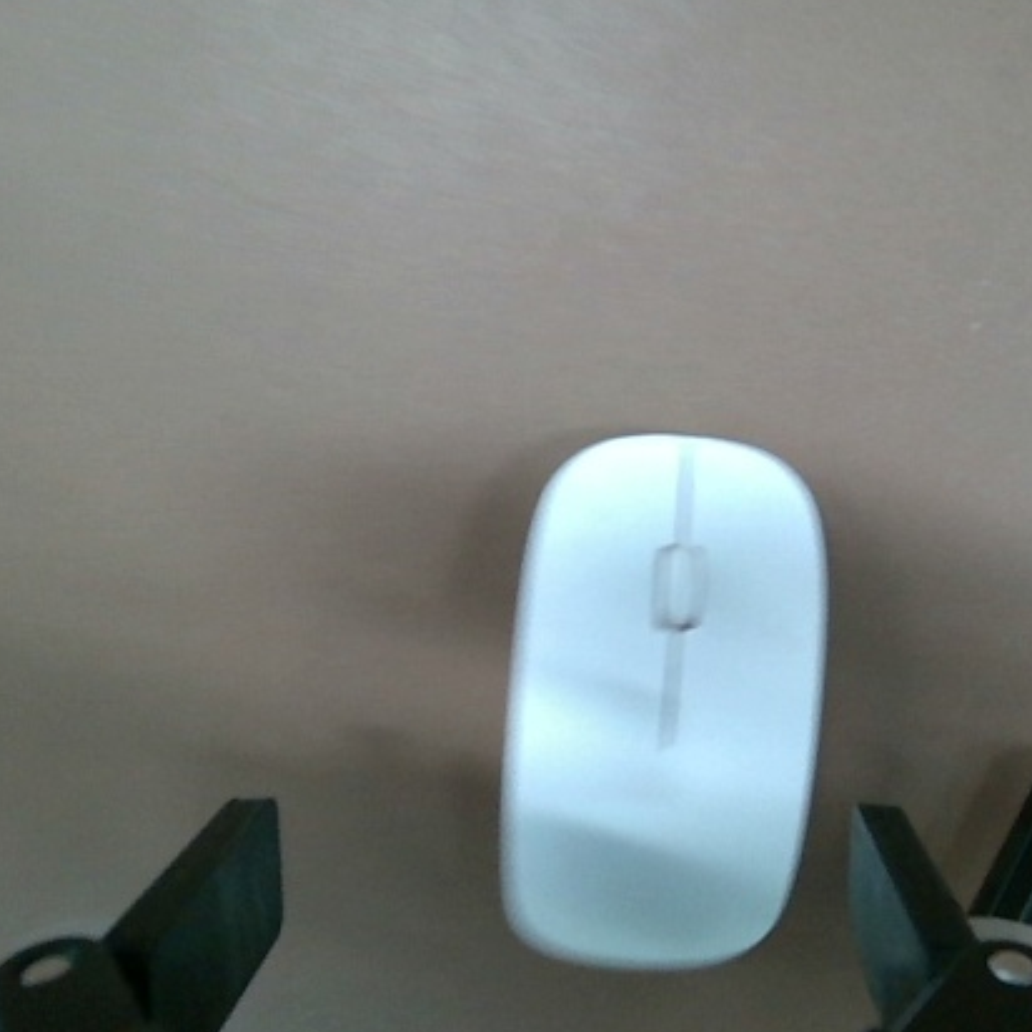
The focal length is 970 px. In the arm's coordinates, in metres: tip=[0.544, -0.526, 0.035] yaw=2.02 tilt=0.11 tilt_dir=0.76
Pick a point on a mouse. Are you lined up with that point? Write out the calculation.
Mouse: at (665, 695)
Spot straight below the gripper: (571, 761)
Error right in the image ≈ 0.019 m
Error up in the image ≈ 0.013 m
Image right, in the arm's axes = (cos(yaw), sin(yaw)) = (cos(2.02), sin(2.02)) = (-0.434, 0.901)
Image up, in the arm's axes = (-sin(yaw), cos(yaw)) = (-0.901, -0.434)
Move = error right * image right + error up * image up = 0.019 * (-0.434, 0.901) + 0.013 * (-0.901, -0.434) = (-0.020, 0.011) m
Target = tip + move = (0.544, -0.526) + (-0.020, 0.011) = (0.524, -0.515) m
Length of the move = sqrt((-0.020)^2 + 0.011^2) = 0.023 m
Lined up (within 0.02 m)? 0.023 >= 0.02, so no
